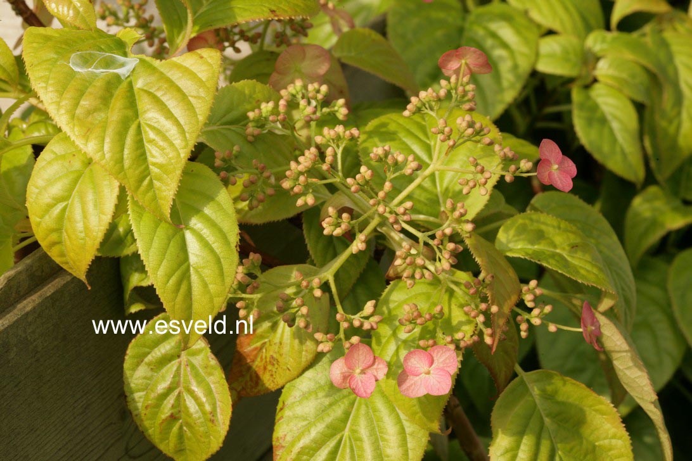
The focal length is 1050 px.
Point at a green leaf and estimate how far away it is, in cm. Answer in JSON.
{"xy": [125, 105], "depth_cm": 38.0}
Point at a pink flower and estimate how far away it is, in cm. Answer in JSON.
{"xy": [358, 370], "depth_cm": 40.8}
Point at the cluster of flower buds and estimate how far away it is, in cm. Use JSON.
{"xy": [445, 90], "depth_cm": 44.3}
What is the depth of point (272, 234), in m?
0.53
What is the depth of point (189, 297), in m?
0.39
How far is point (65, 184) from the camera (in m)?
0.40
